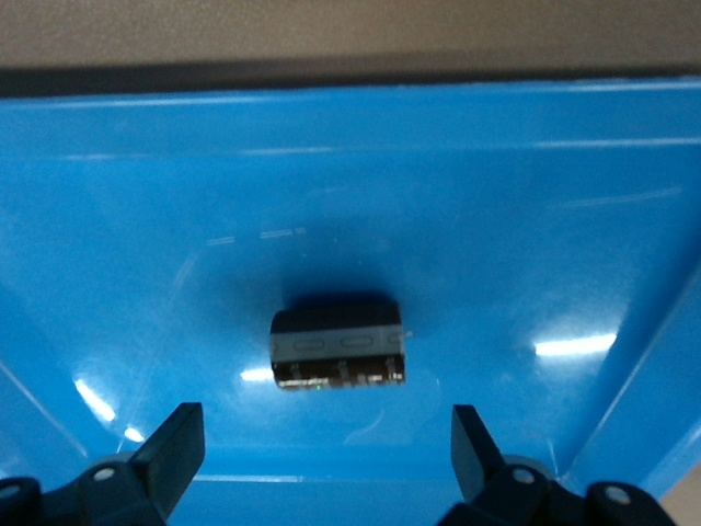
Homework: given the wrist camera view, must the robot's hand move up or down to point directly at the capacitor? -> up
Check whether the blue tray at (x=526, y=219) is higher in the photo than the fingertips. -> yes
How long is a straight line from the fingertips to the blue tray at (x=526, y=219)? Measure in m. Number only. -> 0.106
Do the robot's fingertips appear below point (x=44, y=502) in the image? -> no
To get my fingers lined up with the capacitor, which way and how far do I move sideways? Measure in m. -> right by 0.005
